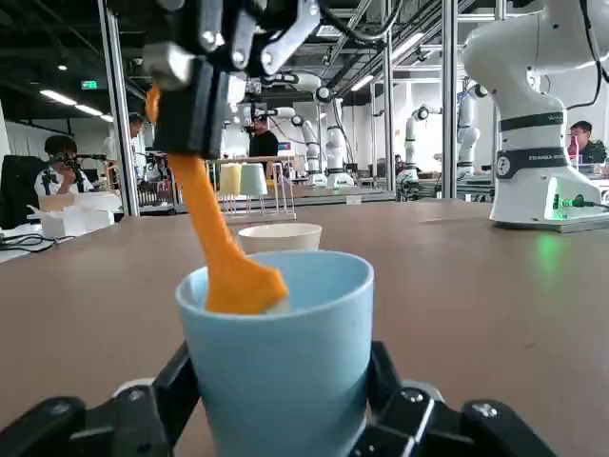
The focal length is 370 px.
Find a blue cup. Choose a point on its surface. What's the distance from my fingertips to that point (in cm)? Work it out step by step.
Where the fingertips would meet: at (286, 353), depth ≈ 15.6 cm
Blue cup: at (282, 376), depth ≈ 10.4 cm
Ahead = object depth - fingertip depth = 10.4 - 15.6 = -5.2 cm
Right of the fingertips ≈ 0.1 cm
Down from the fingertips ≈ -1.0 cm
Straight-line distance = √(ahead² + right² + down²) = √((-5.2)² + 0.1² + (-1.0)²) = 5.3 cm
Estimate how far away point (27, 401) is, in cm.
21.8
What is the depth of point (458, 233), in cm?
68.7
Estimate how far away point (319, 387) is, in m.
0.109
